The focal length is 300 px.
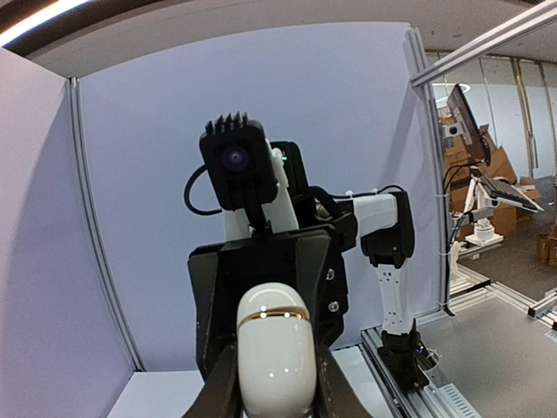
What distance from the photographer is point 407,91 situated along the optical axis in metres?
0.763

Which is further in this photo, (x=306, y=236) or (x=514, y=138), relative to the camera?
(x=514, y=138)

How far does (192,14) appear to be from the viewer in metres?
2.007

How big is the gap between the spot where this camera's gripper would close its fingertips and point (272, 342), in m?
0.029

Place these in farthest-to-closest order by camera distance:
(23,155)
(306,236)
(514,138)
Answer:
(514,138), (23,155), (306,236)

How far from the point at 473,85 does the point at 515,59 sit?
1.311 m

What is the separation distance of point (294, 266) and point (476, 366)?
704 mm

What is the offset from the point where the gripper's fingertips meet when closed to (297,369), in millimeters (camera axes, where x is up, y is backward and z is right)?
(12, 27, 5)

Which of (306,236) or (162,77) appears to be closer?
(306,236)

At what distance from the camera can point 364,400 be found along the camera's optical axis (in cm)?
55.6

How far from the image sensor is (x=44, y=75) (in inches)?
22.77

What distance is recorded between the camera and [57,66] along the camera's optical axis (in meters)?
1.987

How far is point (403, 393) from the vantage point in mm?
543

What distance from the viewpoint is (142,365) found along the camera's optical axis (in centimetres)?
83.2

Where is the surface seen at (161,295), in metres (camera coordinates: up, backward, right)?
(-0.269, -0.807, -0.340)

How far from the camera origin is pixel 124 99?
0.739m

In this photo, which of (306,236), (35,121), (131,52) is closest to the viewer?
(306,236)

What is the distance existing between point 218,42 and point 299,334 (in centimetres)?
83.6

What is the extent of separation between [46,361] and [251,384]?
0.691m

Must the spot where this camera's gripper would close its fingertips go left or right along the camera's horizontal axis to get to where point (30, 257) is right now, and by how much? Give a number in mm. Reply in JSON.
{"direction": "left", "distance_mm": 542}

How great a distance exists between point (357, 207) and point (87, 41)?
2775 millimetres

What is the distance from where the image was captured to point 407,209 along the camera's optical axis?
483 millimetres

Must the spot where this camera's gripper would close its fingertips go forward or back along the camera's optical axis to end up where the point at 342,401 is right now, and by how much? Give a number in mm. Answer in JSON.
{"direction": "back", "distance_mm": 31}

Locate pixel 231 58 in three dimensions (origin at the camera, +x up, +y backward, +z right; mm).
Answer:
(399, -738, -121)

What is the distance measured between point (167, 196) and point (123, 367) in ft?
1.850

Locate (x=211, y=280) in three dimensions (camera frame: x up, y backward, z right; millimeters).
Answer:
(-41, -153, -35)
